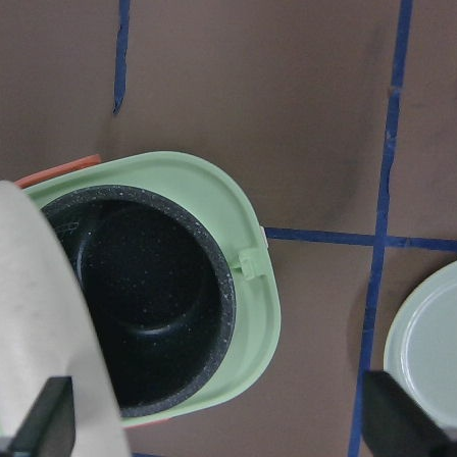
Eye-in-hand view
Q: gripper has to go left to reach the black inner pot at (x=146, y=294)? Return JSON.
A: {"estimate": true}
